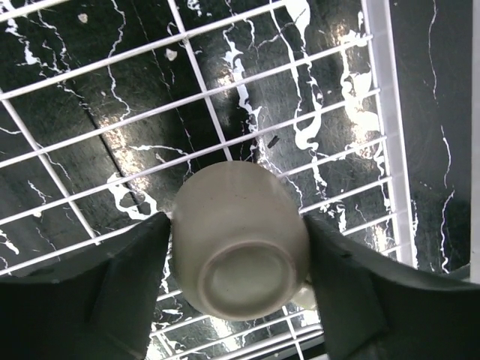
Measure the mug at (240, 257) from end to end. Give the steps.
Physical size ≈ 7.2 cm
Opposite edges: (240, 161), (240, 319)
Size in pixels = 319 - 161 = 158 px
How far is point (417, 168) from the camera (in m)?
0.23
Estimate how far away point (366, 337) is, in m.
0.08
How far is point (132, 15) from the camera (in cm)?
16.0
